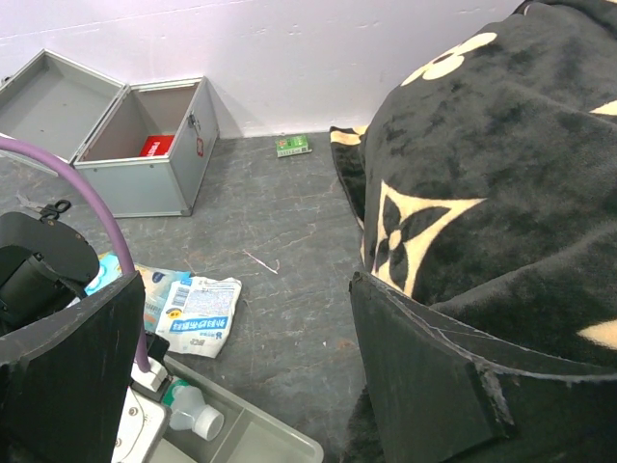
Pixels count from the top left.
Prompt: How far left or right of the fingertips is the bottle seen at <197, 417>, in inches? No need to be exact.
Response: left: 2 in

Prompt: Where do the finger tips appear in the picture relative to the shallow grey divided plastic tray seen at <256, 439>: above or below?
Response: above

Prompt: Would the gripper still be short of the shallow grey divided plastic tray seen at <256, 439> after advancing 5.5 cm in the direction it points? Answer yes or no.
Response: no

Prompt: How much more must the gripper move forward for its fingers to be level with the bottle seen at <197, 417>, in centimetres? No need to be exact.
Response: 4 cm

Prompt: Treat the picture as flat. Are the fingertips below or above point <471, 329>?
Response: above

